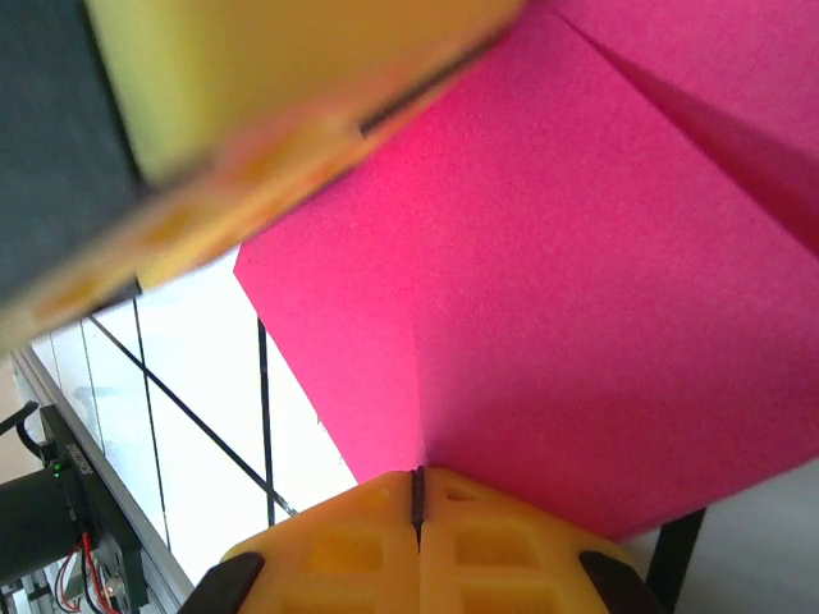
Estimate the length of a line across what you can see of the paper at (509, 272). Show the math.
True span ≈ 6.4 cm
Edge pixels: (396, 138), (703, 503)
Apparent span = √((703 − 396)² + (503 − 138)²) = 477 px
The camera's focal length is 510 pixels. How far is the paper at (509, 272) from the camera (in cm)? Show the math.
Distance = focal length × true span / apparent span = 510 × 6.4 / 477 = 6.8 cm
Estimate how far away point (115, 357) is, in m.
0.240
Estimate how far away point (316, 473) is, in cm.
12.6
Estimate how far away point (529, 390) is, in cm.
7.2
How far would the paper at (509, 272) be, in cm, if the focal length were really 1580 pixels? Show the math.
Distance = focal length × true span / apparent span = 1580 × 6.4 / 477 = 21.2 cm
